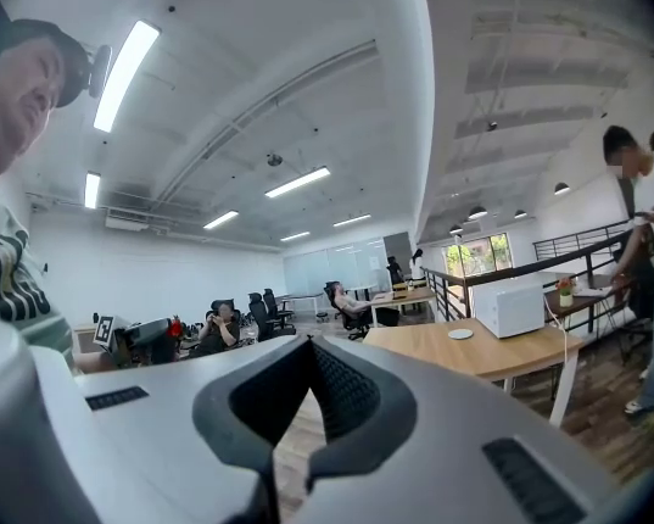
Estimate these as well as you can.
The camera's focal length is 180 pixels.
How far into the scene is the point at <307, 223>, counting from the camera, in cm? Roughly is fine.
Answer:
About 702 centimetres.
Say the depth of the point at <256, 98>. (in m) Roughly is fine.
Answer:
It's roughly 1.60 metres from the lens.
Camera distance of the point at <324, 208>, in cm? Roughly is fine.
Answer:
The camera is 625 centimetres from the point at <324, 208>.
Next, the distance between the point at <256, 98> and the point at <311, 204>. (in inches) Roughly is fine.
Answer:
It's about 162 inches.
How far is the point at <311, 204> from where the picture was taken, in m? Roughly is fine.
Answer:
I'd say 5.69 metres.
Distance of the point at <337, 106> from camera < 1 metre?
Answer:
no
